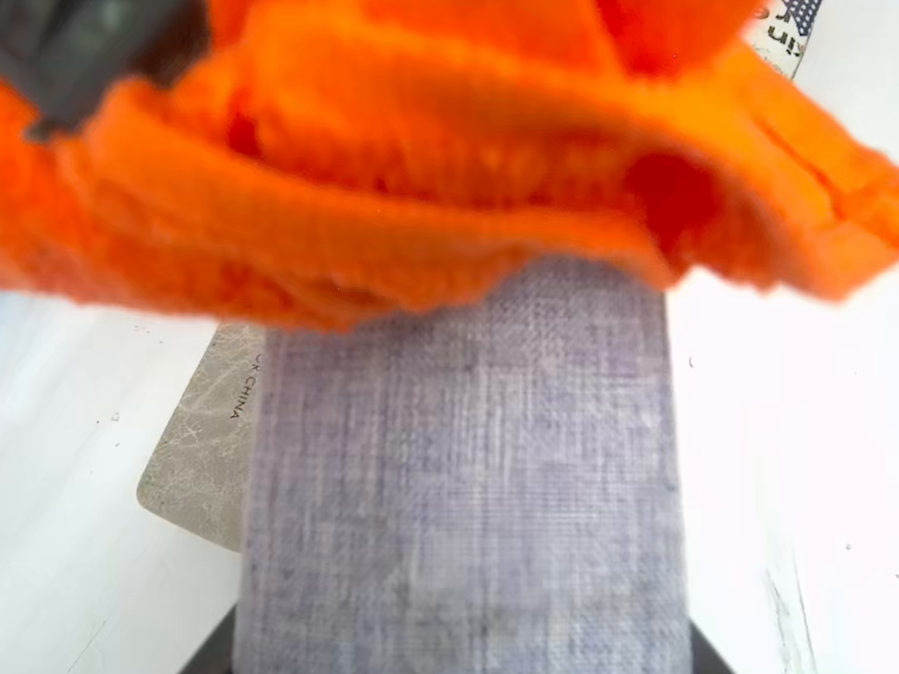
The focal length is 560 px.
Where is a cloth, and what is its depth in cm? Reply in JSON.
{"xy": [460, 649], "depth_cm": 6.3}
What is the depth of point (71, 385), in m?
0.315
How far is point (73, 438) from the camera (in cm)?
30.0
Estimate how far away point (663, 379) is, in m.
0.071
